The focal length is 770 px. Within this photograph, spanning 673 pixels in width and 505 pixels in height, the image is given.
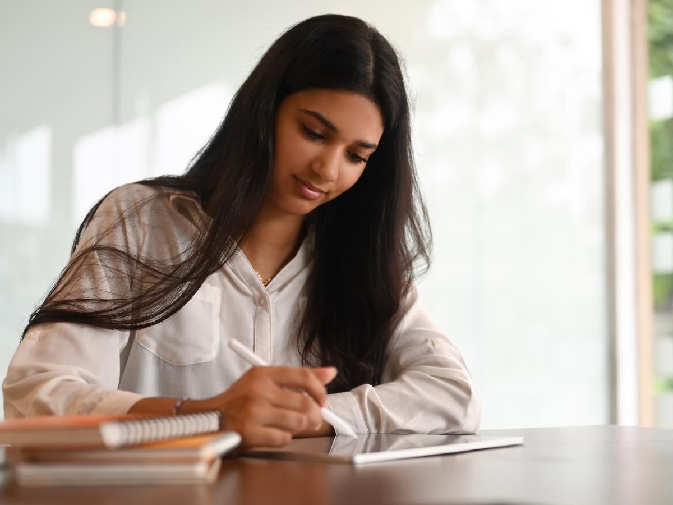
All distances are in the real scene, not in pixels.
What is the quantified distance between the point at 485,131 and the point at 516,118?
18 cm

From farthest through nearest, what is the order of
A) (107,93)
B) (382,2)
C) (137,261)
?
(382,2)
(107,93)
(137,261)

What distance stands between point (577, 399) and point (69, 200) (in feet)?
7.66

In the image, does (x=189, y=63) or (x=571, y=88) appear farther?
(x=571, y=88)

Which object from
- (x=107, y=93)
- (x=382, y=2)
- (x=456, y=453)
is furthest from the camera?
(x=382, y=2)

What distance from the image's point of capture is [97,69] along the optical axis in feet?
8.28

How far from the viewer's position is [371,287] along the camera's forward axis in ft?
5.30

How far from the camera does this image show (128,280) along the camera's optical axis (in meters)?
1.39

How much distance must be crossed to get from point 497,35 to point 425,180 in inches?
29.8

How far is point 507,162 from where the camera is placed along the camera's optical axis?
3.35 meters

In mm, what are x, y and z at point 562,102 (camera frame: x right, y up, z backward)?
(1028, 683, -3493)

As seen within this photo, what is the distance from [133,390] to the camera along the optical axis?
4.66 ft

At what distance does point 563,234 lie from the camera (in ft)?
11.4

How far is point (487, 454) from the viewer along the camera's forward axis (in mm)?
955

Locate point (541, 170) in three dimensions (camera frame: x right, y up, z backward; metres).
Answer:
(0.92, 0.37, -3.43)

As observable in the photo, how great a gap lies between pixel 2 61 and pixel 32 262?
63cm

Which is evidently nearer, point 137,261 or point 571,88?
point 137,261

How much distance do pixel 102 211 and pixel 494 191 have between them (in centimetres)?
218

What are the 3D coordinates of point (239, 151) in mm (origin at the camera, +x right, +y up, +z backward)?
(-185, 192, -1462)

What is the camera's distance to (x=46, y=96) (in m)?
2.43

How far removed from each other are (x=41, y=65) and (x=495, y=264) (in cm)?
195

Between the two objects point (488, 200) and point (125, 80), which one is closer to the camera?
point (125, 80)

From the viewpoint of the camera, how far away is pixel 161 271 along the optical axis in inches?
55.1
